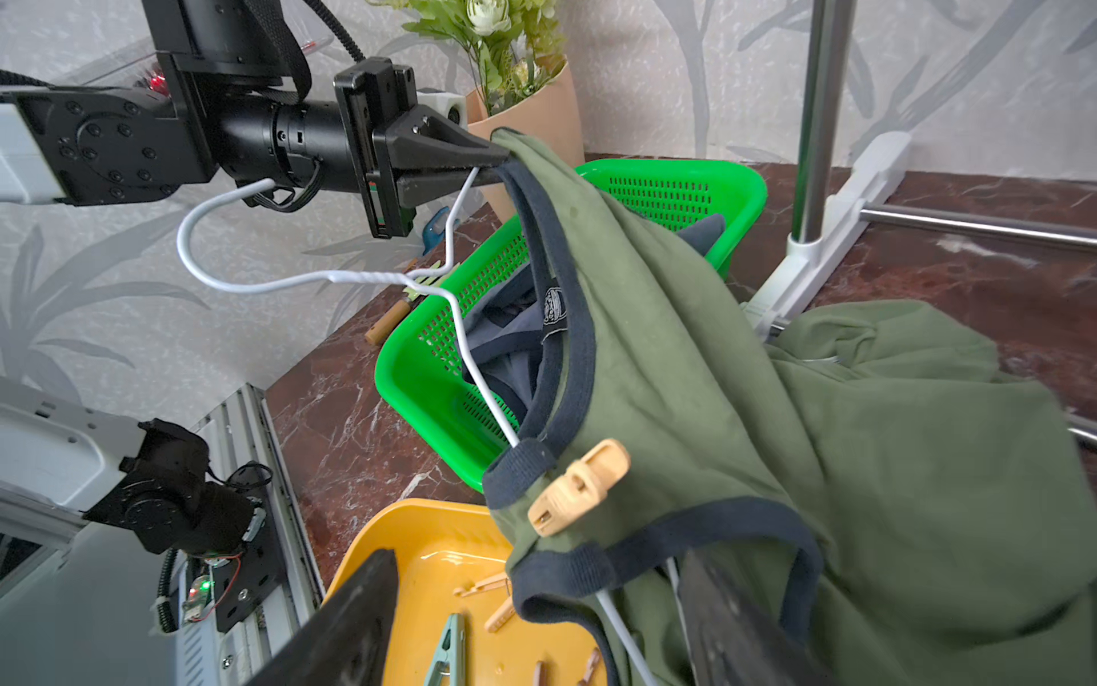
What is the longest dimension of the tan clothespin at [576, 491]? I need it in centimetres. 4.2cm
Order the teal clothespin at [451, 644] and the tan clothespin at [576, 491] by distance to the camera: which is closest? The tan clothespin
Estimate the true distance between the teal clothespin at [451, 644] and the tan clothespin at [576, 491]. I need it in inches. 9.1in
